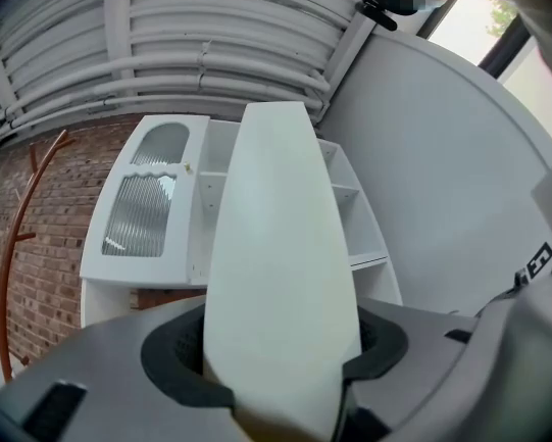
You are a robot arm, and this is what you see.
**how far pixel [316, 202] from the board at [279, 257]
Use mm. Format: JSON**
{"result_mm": 42}

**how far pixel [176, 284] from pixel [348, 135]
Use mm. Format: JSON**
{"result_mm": 1416}

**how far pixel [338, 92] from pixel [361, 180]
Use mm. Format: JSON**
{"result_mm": 913}

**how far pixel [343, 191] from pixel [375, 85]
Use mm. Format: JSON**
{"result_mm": 958}

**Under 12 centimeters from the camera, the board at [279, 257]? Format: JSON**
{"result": true}

